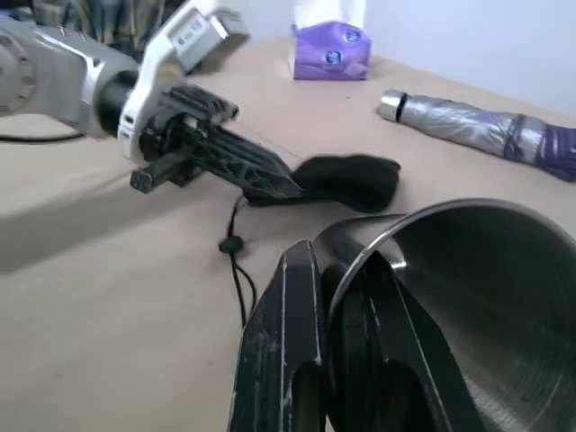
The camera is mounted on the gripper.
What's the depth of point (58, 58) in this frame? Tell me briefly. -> 0.219 m.
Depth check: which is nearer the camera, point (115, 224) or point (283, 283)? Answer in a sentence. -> It looks like point (283, 283) is nearer.
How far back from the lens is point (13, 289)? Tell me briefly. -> Estimated at 0.244 m.
